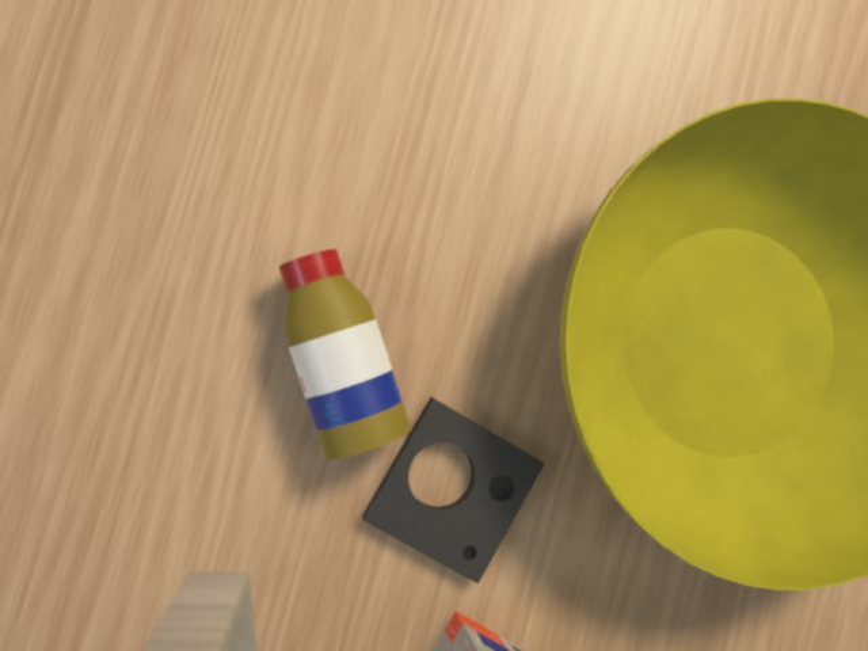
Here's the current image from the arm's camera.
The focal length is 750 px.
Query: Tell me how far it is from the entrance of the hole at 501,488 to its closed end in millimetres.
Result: 7
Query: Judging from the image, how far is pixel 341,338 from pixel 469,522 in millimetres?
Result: 124
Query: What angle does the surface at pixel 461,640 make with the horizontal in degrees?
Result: 90
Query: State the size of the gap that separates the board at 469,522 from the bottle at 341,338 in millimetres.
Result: 7
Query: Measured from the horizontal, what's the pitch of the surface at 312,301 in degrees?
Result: 30
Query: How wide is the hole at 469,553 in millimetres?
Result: 8
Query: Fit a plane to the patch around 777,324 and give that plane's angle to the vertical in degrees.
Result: 90
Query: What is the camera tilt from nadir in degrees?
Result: 10
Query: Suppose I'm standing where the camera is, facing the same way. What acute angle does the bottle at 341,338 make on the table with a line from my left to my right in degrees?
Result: 72
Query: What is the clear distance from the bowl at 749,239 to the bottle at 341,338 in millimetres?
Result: 78
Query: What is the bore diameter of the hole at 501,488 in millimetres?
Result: 14
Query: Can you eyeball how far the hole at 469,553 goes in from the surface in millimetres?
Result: 5
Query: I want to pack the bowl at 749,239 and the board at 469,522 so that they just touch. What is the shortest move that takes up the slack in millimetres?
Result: 34
